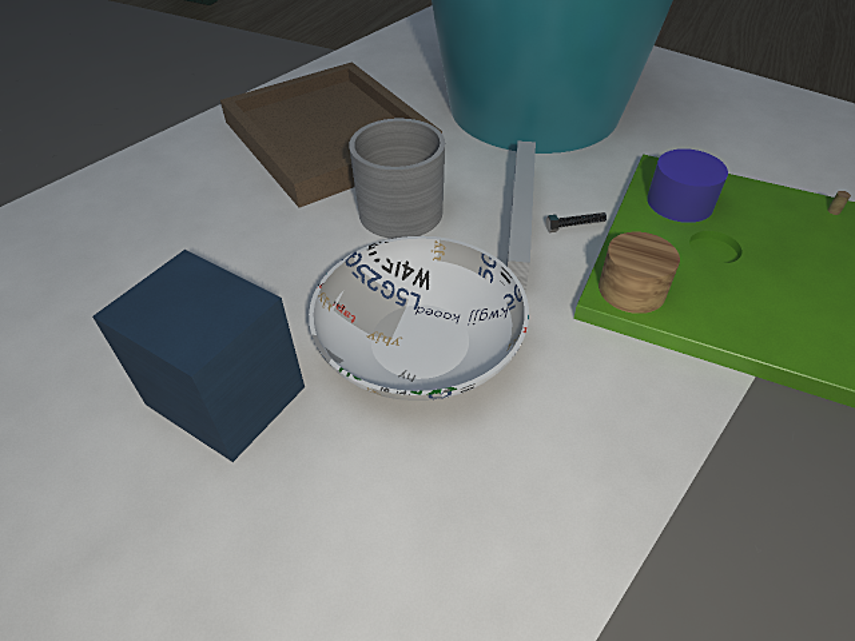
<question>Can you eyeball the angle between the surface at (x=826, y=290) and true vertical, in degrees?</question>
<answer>about 90°</answer>
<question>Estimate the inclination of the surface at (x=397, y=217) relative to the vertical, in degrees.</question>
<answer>about 1°</answer>
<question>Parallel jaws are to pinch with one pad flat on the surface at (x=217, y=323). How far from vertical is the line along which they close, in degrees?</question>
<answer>about 0°</answer>
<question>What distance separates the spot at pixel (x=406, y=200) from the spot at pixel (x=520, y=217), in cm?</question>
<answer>about 6.5 cm</answer>
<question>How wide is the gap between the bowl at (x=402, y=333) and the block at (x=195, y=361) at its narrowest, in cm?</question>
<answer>about 0.9 cm</answer>
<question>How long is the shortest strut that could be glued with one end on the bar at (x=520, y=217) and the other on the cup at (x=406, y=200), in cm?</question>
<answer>about 4.2 cm</answer>
